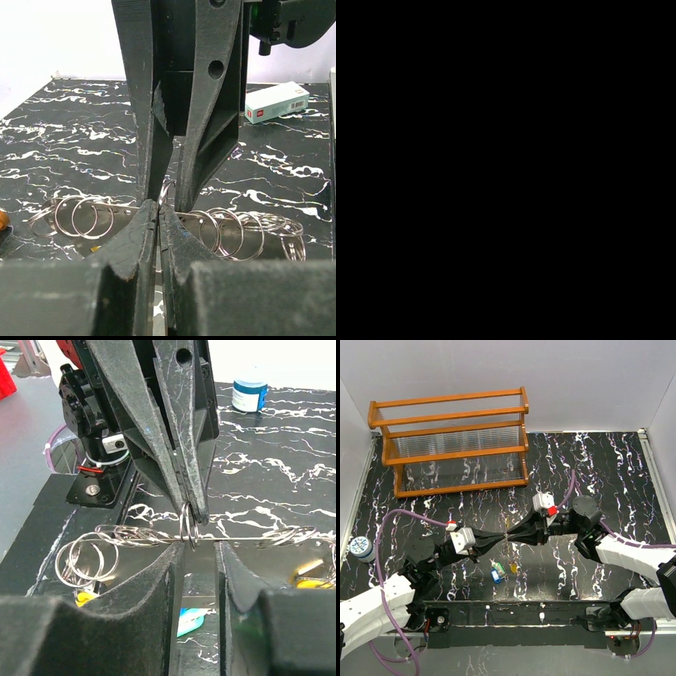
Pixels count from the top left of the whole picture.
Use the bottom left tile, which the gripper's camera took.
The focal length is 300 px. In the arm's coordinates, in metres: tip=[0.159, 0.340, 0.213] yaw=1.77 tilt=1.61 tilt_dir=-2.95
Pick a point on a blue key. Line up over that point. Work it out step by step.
Blue key: pixel (193, 621)
Spot straight below the gripper: (197, 665)
Error right in the picture ≈ -0.005 m
Error up in the picture ≈ 0.040 m
Picture right, in the arm's axes = (cos(yaw), sin(yaw)) = (cos(1.77), sin(1.77)) = (-0.198, 0.980)
Picture up, in the arm's axes = (-sin(yaw), cos(yaw)) = (-0.980, -0.198)
Move = error right · picture right + error up · picture up = -0.005 · (-0.198, 0.980) + 0.040 · (-0.980, -0.198) = (-0.038, -0.013) m
Goal = tip + move = (0.159, 0.340) + (-0.038, -0.013) = (0.121, 0.327) m
Distance to move = √((-0.038)² + (-0.013)²) = 0.040 m
Lined up before moving (within 0.02 m)? 0.040 ≥ 0.02, so no
